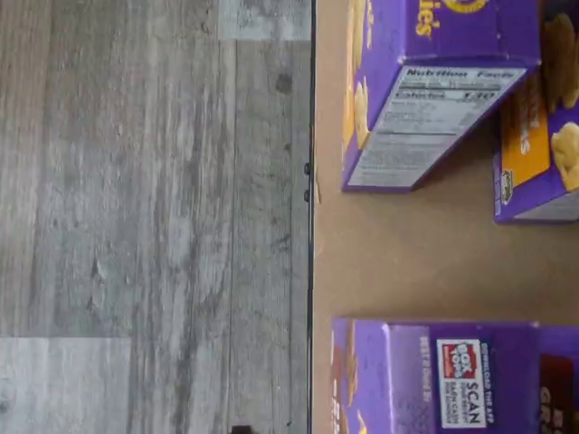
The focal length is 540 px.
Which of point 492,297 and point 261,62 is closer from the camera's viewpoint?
point 492,297

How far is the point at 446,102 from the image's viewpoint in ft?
0.69

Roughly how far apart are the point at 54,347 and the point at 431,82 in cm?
35.7

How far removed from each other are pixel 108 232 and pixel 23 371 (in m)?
0.12

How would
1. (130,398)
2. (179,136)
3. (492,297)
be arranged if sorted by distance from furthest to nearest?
(179,136), (130,398), (492,297)

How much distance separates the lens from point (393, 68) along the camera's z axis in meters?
0.19

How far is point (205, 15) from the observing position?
468mm

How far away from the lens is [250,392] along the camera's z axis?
0.42 meters

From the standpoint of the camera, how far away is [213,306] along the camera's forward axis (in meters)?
0.43

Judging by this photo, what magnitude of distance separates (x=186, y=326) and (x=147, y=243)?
0.07 meters

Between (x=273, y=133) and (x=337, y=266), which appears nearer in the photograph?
(x=337, y=266)

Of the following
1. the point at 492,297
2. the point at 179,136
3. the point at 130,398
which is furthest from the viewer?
the point at 179,136

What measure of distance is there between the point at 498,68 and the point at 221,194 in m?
0.29

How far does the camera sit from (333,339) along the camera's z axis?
33.0 cm

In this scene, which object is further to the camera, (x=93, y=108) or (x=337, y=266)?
(x=93, y=108)

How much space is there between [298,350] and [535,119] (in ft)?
0.78

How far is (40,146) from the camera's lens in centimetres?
44.7

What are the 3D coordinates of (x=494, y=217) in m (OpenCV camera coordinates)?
(0.133, -0.006, 0.369)

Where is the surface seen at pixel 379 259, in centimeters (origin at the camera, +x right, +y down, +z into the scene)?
(5.5, 2.2, 36.7)

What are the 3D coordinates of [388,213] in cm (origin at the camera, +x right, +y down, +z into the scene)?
(6.2, -0.9, 37.1)

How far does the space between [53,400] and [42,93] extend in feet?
0.81

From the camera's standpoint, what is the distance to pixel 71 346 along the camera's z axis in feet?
1.39

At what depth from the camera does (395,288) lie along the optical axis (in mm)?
364
